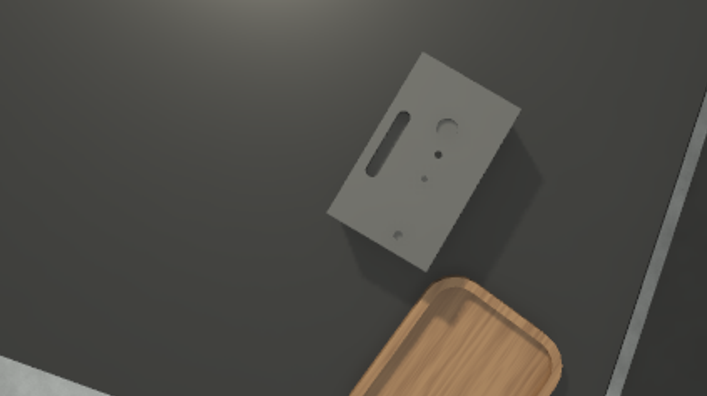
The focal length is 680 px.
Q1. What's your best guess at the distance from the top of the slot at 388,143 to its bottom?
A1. 1.2 centimetres

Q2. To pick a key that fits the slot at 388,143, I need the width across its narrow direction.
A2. 1.0 centimetres

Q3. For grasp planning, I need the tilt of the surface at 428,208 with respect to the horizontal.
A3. 0 degrees

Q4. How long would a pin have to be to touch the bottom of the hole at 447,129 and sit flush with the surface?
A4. 0.4 centimetres

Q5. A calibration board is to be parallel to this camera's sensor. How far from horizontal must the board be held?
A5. 5 degrees

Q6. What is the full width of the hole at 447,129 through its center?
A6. 1.6 centimetres

